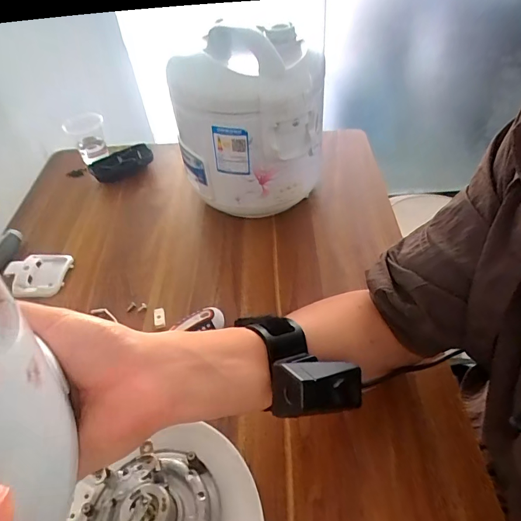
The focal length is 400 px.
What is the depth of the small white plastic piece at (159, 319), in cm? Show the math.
Edges: (158, 308), (160, 328)
Real size ~ 2.6 cm
Size in pixels = sqrt((160 - 158)**2 + (328 - 308)**2) = 20 px
Distance = focal length * real size / size in pixels = 400 * 2.6 / 20 = 52.0 cm
